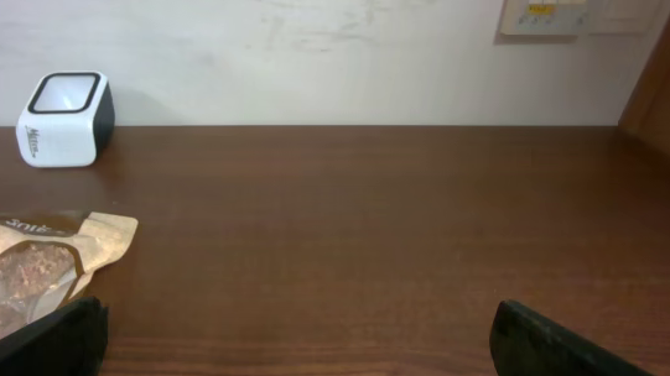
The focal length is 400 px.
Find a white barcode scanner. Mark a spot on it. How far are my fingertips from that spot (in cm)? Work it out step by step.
Where the fingertips would meet: at (296, 319), depth ≈ 9.5 cm
White barcode scanner: at (66, 123), depth ≈ 48.0 cm
Forward = object depth - fingertip depth = 48.0 - 9.5 = 38.5 cm
Right of the fingertips ≈ -27.8 cm
Down from the fingertips ≈ -9.3 cm
Distance = sqrt(forward^2 + right^2 + down^2) = sqrt(38.5^2 + (-27.8)^2 + (-9.3)^2) = 48.4 cm
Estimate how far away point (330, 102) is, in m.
0.634
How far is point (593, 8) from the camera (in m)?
0.582
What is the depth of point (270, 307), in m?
0.316
